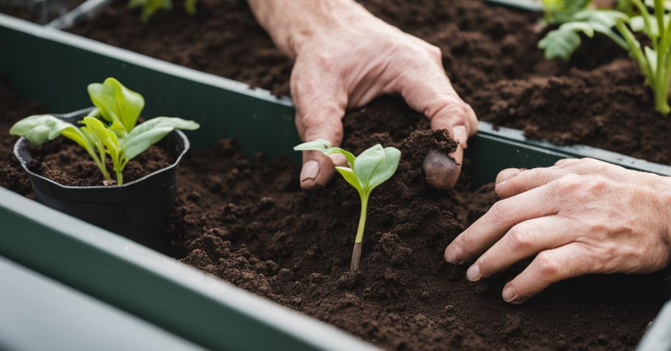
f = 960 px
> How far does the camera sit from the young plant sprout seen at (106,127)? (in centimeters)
61.2 centimeters
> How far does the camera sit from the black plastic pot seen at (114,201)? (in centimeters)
57.3 centimeters
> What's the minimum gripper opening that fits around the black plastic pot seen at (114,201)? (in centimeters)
8.8 centimeters
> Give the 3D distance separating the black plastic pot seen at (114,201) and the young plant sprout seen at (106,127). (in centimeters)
6.1 centimeters
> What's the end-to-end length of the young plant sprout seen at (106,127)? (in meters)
0.115 meters
